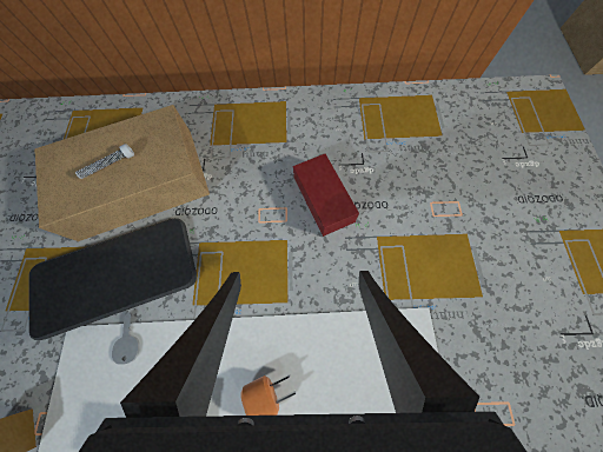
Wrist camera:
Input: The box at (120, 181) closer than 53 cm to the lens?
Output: Yes.
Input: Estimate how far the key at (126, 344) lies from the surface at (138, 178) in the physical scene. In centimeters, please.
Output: Somewhere around 15.1 cm.
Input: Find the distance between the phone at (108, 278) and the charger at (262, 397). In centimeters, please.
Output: approx 18.1 cm
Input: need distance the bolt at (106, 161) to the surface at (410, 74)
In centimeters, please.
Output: Estimated: 50.3 cm.
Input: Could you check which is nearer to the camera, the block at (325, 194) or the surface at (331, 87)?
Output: The block at (325, 194) is nearer the lens.
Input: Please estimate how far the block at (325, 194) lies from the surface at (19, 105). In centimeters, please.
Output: About 41.7 cm apart.
